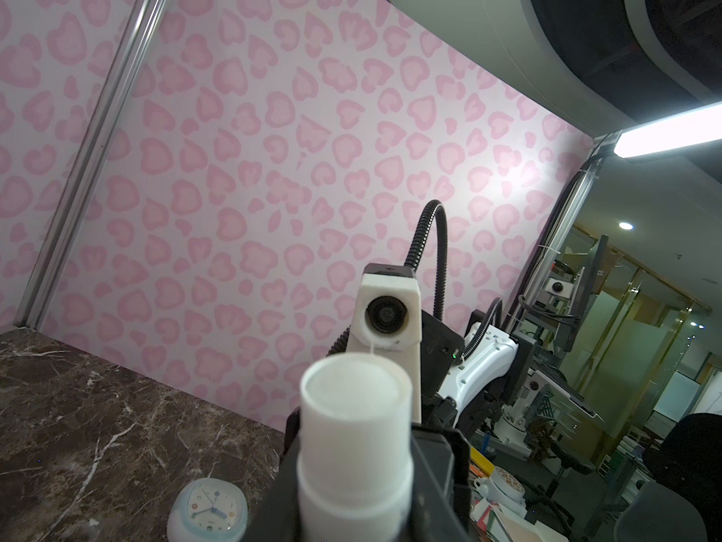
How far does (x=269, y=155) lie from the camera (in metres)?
0.681

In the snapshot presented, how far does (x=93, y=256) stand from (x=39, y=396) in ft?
0.936

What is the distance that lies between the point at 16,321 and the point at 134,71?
53.7 centimetres

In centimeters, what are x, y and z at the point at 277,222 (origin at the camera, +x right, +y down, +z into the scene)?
(-19.7, -10.6, 70.4)

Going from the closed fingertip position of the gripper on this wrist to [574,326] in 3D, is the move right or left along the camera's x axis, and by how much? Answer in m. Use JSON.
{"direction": "right", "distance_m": 0.435}

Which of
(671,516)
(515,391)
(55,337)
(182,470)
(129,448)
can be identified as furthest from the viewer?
(671,516)

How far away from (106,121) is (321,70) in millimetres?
453

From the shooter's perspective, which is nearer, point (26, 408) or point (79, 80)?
point (26, 408)

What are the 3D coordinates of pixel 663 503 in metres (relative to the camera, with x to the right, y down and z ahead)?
(1.124, 0.808, 1.169)

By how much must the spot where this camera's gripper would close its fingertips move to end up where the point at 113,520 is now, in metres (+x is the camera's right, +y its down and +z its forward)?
(-0.316, 0.249, 0.286)

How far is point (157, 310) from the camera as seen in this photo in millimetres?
684

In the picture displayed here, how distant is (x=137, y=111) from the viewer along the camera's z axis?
24.50 inches

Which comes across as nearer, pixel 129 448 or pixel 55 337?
pixel 129 448

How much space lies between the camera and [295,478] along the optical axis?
0.071 meters

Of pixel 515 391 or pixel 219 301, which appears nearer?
pixel 515 391

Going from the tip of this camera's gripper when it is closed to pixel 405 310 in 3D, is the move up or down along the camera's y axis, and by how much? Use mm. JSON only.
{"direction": "up", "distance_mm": 32}

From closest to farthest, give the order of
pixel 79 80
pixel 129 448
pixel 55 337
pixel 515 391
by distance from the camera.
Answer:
pixel 515 391
pixel 129 448
pixel 79 80
pixel 55 337

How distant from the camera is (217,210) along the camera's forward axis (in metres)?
0.678

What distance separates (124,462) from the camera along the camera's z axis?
0.452 m

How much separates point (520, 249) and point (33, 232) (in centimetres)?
107.1

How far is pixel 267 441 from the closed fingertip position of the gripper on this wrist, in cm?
65.4

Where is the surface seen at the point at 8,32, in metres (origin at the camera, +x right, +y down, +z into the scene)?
(-0.489, -0.309, 0.403)

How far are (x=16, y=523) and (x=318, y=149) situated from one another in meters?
0.707

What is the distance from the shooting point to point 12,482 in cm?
36.0

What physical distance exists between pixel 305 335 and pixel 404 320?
62.8 cm

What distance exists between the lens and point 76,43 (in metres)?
0.496

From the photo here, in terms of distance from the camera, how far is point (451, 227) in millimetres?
774
